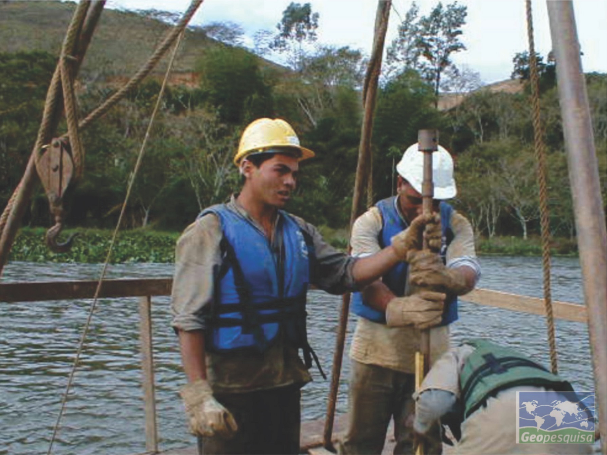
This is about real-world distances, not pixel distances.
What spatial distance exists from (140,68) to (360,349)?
1491mm

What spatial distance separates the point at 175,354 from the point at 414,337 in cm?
731

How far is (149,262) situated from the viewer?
23734 millimetres

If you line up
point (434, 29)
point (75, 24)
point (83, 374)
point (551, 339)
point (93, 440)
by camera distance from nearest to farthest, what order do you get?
point (75, 24) → point (551, 339) → point (93, 440) → point (83, 374) → point (434, 29)

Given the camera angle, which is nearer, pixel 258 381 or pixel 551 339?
pixel 258 381

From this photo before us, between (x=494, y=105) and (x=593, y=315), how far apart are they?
4463cm

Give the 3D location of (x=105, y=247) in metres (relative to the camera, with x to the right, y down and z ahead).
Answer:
(-7.58, 0.75, 26.58)

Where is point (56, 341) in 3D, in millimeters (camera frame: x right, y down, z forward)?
(-3639, 1674, 10234)

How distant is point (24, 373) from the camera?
8281 mm

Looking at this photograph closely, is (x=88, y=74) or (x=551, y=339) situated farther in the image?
(x=88, y=74)

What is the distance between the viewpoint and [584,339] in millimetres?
12375

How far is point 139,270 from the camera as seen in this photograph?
20859mm

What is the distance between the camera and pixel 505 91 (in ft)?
157

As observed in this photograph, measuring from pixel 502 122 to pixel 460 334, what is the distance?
3405 centimetres

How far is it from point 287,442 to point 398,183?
3.68 ft

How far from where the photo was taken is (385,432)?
292cm

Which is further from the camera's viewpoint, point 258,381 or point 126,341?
point 126,341

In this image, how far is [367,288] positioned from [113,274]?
1767 cm

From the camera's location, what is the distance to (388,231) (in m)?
2.76

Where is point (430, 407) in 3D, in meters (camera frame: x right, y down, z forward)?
(0.37, 0.52, 2.02)

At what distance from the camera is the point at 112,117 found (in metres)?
37.4

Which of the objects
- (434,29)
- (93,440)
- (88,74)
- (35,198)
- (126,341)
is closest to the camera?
(93,440)

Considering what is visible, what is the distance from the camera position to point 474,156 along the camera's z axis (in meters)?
40.2
